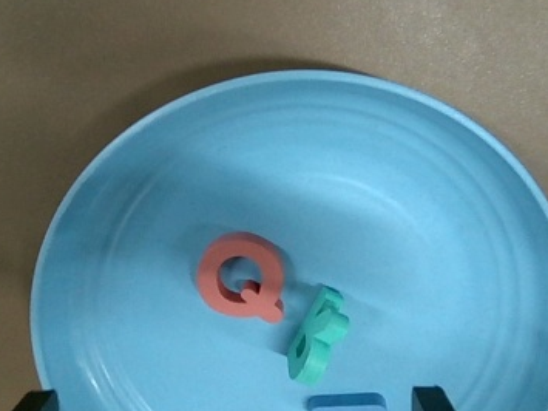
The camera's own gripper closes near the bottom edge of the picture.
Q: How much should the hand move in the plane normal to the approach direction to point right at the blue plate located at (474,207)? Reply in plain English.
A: To line the gripper up with the blue plate located at (474,207) in its own frame, it should move 0.084 m right and 0.043 m up.
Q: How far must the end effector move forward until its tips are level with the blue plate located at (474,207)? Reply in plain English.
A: Along the tool axis, the blue plate located at (474,207) sits beyond the tool tip by 0.058 m.
